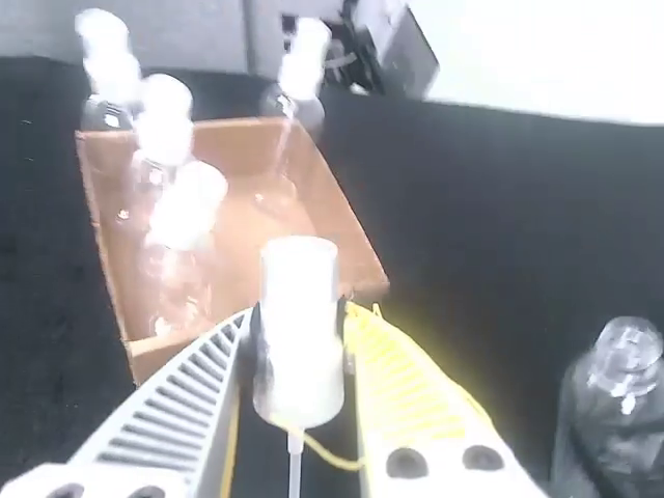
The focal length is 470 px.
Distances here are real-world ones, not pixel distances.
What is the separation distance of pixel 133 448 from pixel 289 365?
0.04 m

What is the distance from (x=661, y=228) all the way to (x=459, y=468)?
55.6 cm

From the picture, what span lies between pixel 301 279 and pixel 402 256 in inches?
11.09

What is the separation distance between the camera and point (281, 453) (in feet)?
0.89

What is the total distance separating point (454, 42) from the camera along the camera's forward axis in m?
1.20

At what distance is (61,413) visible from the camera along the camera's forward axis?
0.25 metres

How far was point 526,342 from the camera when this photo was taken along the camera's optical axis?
0.37m

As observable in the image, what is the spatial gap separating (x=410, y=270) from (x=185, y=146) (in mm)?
215

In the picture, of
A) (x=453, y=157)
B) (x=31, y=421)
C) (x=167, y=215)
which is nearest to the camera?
(x=167, y=215)

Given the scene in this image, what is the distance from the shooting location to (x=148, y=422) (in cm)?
8.6

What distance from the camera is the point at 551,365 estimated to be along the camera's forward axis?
360 mm

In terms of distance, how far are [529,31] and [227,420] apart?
1110 mm

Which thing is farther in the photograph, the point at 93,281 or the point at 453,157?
the point at 453,157

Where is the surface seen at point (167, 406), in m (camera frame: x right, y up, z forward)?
(-0.029, -0.031, 0.089)

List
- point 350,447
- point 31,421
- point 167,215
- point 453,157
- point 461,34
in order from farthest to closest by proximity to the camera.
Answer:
point 461,34 > point 453,157 > point 350,447 > point 31,421 > point 167,215

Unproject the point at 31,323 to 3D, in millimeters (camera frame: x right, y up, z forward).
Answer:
(-168, -46, 275)

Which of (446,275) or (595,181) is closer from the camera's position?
(446,275)

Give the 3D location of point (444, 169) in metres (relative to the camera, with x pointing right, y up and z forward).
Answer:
(0.122, 0.073, 0.463)

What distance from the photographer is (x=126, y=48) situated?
226mm

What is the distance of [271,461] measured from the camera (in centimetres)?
26.8

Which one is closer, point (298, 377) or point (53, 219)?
point (298, 377)

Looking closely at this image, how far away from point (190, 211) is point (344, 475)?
18.2cm

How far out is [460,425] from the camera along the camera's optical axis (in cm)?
8.5
